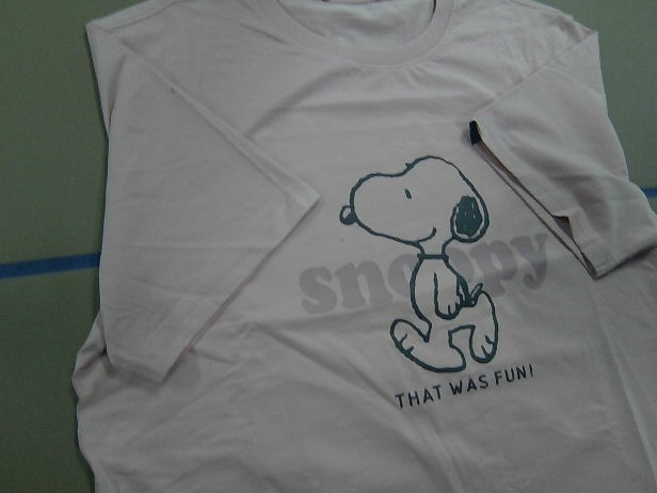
**Question:** what is the distance from camera to the point at [626, 216] minus the distance to the point at [98, 243]
Use a full sentence.
**Answer:** The depth of the point at [626, 216] exceeds that of the point at [98, 243] by 9.0 centimetres.

**Question:** what is the distance from camera to the point at [272, 95] minus the distance to the point at [100, 441]
Use a full sentence.
**Answer:** The depth of the point at [272, 95] exceeds that of the point at [100, 441] by 9.1 centimetres.

**Question:** what is the distance from camera to the point at [429, 33] minus the distance to the point at [362, 329]
Use a full sentence.
**Answer:** The depth of the point at [429, 33] exceeds that of the point at [362, 329] by 8.8 centimetres.

**Question:** What's the z-distance of the point at [247, 197] from the camera? Use a full sentence.
**Answer:** The estimated depth of the point at [247, 197] from the camera is 36.4 centimetres.

**Question:** If you measured straight from the point at [362, 329] to the point at [247, 197] with a ruler, what would you get? Use a full sentence.
**Answer:** The direct distance between the point at [362, 329] and the point at [247, 197] works out to 12.6 centimetres.

**Question:** Distance between the point at [98, 243] and the point at [272, 95] please
Use a full sentence.
**Answer:** A straight line from the point at [98, 243] to the point at [272, 95] would be 17.1 centimetres long.

**Question:** what is distance between the point at [100, 441] and the point at [626, 216]
Use a full sentence.
**Answer:** The point at [626, 216] lies at a distance from the point at [100, 441] of about 43.8 centimetres.

